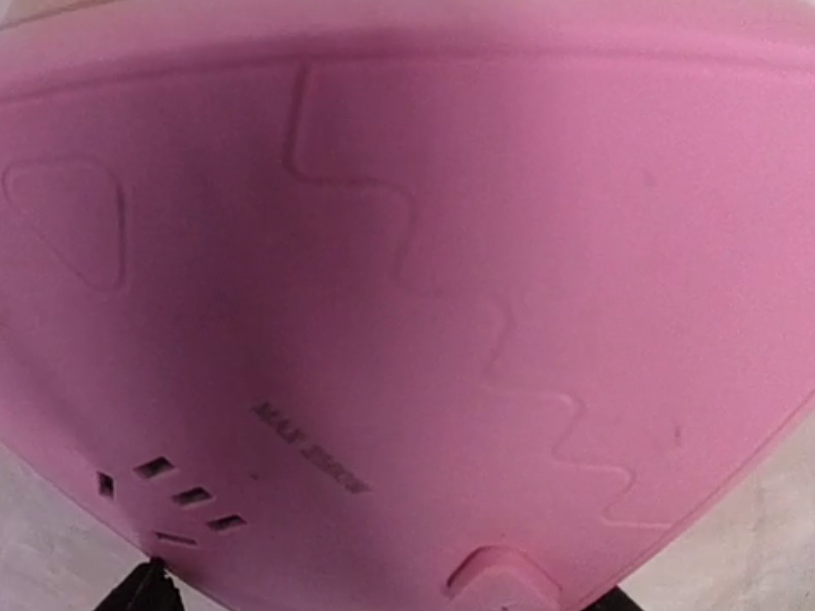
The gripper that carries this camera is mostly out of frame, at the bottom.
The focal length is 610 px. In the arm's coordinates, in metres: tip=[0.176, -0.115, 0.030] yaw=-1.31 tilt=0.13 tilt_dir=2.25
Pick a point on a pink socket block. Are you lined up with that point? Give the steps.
Pink socket block: pixel (393, 287)
Spot straight below the gripper: (359, 589)
Offset right in the image: about 0.006 m
Offset up in the image: about 0.066 m
Image right, in the arm's axes = (cos(yaw), sin(yaw)) = (cos(-1.31), sin(-1.31)) = (0.258, -0.966)
Image up, in the arm's axes = (-sin(yaw), cos(yaw)) = (0.966, 0.258)
Move = offset right * image right + offset up * image up = 0.006 * (0.258, -0.966) + 0.066 * (0.966, 0.258) = (0.065, 0.011) m
Goal = tip + move = (0.176, -0.115) + (0.065, 0.011) = (0.241, -0.104) m
Length of the move = sqrt(0.065^2 + 0.011^2) = 0.066 m
Lined up (within 0.02 m)? 0.066 >= 0.02, so no
